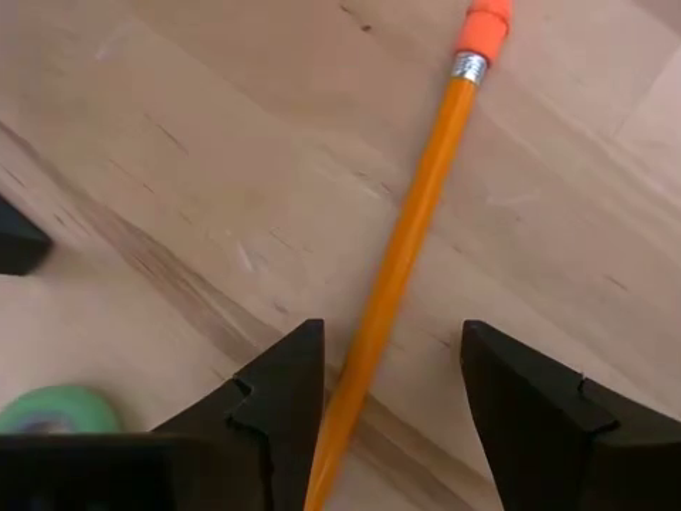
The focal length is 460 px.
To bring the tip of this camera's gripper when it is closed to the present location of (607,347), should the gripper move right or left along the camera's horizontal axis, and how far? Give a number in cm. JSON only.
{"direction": "right", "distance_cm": 5.0}

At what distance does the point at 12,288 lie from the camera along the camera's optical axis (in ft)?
0.41

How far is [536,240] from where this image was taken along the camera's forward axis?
0.372 feet

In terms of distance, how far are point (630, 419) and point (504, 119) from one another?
82mm

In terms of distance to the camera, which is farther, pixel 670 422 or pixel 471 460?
pixel 471 460

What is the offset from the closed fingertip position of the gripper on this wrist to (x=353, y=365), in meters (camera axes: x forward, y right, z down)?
(0.002, -0.011, 0.008)

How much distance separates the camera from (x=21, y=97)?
13.4 centimetres

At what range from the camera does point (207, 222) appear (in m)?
0.12

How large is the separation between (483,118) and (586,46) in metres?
0.03

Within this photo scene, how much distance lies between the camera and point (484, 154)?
0.12m

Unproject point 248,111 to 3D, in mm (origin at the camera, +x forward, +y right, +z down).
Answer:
(126, -25, -39)

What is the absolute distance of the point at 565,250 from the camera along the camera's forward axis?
0.368ft

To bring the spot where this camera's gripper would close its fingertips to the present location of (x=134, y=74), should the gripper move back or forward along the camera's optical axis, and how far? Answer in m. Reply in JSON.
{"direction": "forward", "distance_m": 0.023}

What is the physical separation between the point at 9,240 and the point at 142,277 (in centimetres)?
3.1

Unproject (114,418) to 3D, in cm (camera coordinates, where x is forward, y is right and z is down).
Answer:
(11.6, -5.6, 4.1)

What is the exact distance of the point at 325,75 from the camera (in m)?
0.13

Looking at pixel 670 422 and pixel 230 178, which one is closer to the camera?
pixel 670 422

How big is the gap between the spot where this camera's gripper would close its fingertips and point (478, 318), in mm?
21

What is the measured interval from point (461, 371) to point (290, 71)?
91 millimetres

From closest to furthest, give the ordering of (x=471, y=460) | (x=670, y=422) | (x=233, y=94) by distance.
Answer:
(x=670, y=422) < (x=471, y=460) < (x=233, y=94)

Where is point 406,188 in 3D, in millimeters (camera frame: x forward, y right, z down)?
(119, 17, -17)

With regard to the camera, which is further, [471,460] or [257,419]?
[471,460]

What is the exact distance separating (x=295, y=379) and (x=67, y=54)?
122mm

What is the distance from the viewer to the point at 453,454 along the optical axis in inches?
4.26

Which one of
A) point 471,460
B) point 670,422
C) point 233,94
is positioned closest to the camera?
point 670,422

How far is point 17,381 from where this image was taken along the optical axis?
0.12 m

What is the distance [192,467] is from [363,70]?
0.11 meters
